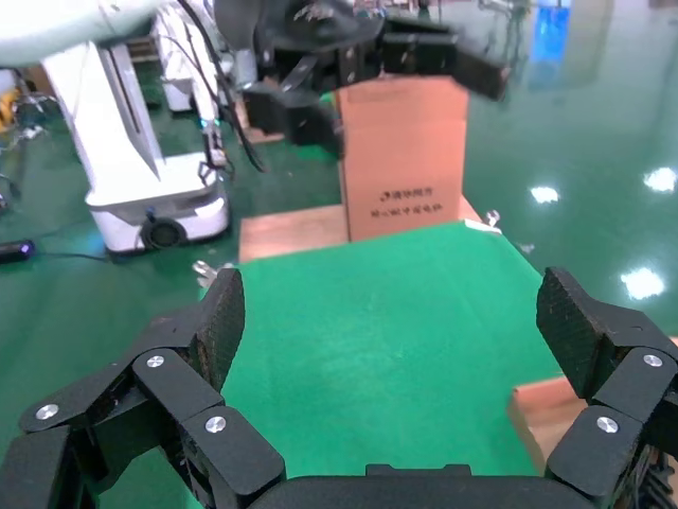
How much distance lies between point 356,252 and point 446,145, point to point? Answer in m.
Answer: My estimate is 0.55 m.
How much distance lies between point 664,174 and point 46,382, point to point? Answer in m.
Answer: My estimate is 2.50 m.
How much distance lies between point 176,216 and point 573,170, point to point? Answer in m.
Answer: My estimate is 1.76 m.
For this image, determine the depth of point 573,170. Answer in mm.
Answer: Around 2058 mm.
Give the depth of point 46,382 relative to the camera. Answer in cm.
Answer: The depth is 145 cm.
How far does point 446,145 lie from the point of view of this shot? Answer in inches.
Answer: Close to 51 in.
